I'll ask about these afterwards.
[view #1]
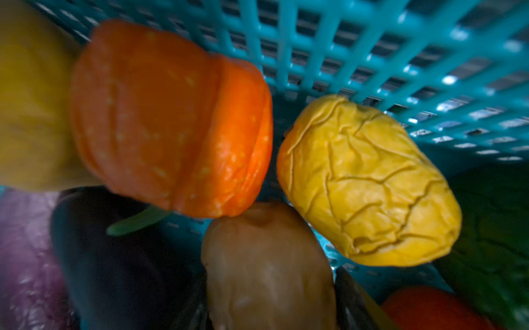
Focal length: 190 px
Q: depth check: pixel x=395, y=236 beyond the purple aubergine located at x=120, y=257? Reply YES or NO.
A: NO.
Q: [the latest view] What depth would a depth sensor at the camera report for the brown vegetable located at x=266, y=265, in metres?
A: 0.071 meters.
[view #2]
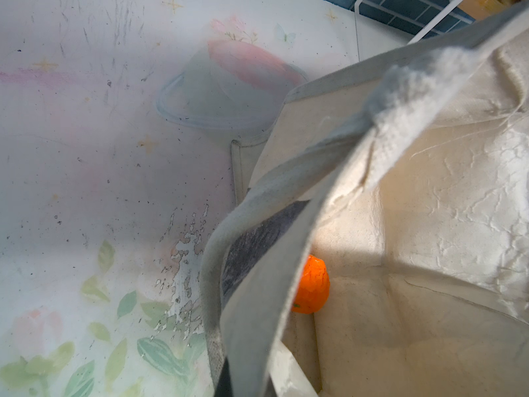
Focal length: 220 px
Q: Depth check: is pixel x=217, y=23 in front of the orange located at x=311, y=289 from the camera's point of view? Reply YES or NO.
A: NO.
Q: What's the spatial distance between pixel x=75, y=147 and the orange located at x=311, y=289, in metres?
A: 0.301 meters.
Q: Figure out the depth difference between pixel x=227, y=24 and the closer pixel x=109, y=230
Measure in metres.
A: 0.148 meters.
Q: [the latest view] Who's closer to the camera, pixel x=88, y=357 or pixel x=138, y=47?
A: Pixel x=88, y=357.
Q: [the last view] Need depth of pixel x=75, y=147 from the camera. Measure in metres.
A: 0.231 meters.
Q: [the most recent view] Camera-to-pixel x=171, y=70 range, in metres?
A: 0.308 meters.
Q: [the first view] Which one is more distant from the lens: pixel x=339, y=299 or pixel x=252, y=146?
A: Pixel x=339, y=299.
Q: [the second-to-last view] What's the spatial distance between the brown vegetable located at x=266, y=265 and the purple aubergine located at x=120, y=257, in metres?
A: 0.072 meters.
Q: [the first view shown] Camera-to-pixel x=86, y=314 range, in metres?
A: 0.084 meters.
